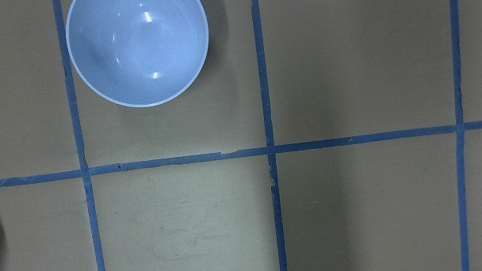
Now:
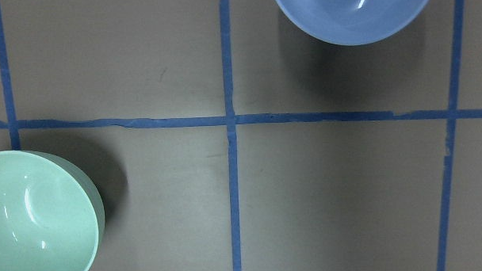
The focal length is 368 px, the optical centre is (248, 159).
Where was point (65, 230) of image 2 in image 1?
out of view
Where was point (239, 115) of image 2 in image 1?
[92, 167]
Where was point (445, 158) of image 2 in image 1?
[272, 187]
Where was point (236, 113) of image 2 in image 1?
[89, 166]
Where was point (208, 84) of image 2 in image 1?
[62, 144]
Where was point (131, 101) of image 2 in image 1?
[0, 164]
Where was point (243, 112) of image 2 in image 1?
[95, 164]
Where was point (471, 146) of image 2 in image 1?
[293, 175]
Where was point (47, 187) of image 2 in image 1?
out of view
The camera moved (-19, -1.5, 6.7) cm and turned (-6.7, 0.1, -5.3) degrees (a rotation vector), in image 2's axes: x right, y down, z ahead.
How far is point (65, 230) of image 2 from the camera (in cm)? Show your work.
Same point in image 1: out of view, so can't triangulate
Depth by eye: about 41.9 cm
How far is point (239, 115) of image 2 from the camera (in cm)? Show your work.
Same point in image 1: (92, 167)
Lens distortion: small
With the camera's turn undone = (92, 167) rotated by (6.7, -0.1, 5.3) degrees = (92, 109)
Parallax in x = 92 - 239 = -147 px
Pixels from centre = 92 - 248 = -156 px
Depth = (focal length * move right - pixels from centre * move ahead) / parallax = (368 * (-19) - (-156) * 6.7) / (-147) = (-6992 - (-1045.2)) / (-147) = -5946.8 / (-147) = 40.5 cm
